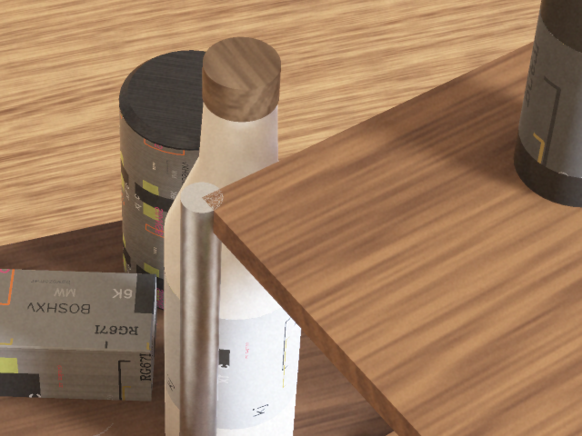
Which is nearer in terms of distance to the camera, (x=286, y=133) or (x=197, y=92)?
(x=197, y=92)

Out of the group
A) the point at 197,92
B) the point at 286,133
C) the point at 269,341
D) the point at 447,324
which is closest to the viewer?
the point at 447,324

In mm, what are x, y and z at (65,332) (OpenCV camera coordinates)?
(-104, 53, 891)

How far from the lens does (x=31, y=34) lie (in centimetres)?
240.4

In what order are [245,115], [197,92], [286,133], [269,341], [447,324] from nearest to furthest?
[447,324], [245,115], [269,341], [197,92], [286,133]

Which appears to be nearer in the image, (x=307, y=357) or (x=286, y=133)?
(x=307, y=357)

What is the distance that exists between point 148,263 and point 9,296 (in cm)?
6.9

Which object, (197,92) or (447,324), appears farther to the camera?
(197,92)

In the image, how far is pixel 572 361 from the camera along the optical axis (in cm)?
64.4

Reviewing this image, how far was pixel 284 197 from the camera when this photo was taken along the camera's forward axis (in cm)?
69.0

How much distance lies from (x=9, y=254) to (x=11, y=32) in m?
1.468

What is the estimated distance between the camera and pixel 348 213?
2.251ft

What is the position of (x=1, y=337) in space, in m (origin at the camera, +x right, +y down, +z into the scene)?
(-0.133, 0.055, 0.887)

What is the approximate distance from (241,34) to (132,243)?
1.512 m

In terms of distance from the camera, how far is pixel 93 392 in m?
0.908

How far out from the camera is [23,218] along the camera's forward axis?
7.177 feet

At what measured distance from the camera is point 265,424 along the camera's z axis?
33.84 inches

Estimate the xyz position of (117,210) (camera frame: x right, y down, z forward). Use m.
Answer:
(-0.198, -0.009, 2.203)

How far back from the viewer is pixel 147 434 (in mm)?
900

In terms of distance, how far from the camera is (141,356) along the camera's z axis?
0.888 metres

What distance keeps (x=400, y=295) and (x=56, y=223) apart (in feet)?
5.097

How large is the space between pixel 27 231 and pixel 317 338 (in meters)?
1.550

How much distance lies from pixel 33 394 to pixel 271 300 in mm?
167
